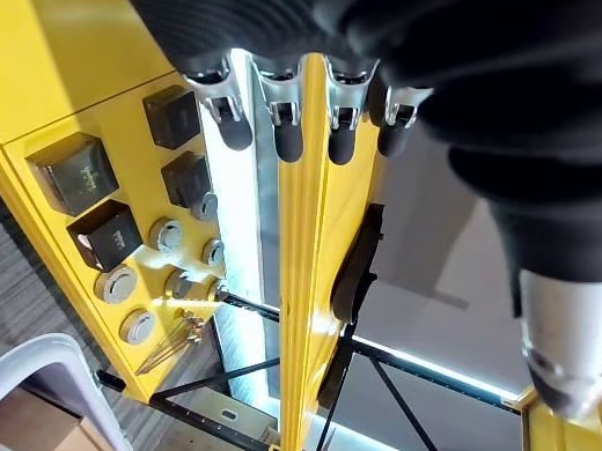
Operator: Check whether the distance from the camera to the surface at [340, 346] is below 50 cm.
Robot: nope
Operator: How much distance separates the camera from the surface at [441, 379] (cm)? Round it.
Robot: about 109 cm
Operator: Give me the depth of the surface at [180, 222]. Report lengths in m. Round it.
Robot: about 0.90 m
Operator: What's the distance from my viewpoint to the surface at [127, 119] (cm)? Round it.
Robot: about 71 cm
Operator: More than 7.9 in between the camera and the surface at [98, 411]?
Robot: yep
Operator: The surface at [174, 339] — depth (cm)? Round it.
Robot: about 103 cm
